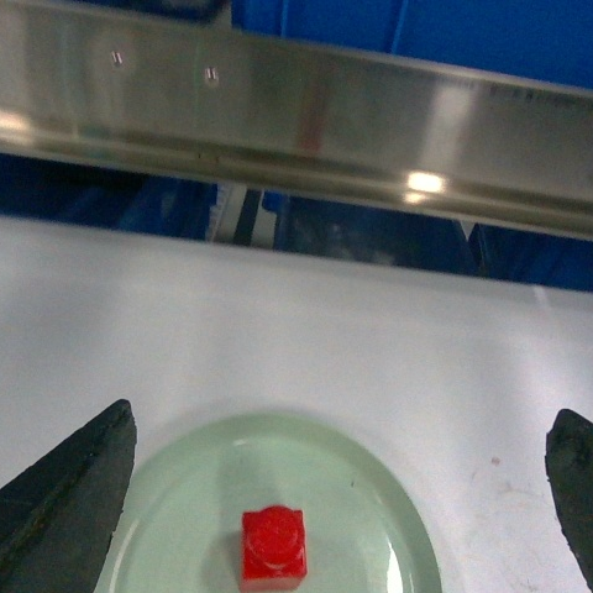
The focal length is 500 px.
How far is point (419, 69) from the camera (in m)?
0.292
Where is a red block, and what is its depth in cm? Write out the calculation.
Position in the image: (273, 542)
Edge pixels: (242, 547), (305, 547)
Size in the image = 305 - 242 = 63 px
Actual size ≈ 3.0 cm
Distance from the camera = focal length * actual size / size in the image = 500 * 3.0 / 63 = 23.8 cm
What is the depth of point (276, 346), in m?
0.368
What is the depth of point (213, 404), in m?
0.330
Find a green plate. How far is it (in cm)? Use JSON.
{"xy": [387, 493], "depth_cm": 29.6}
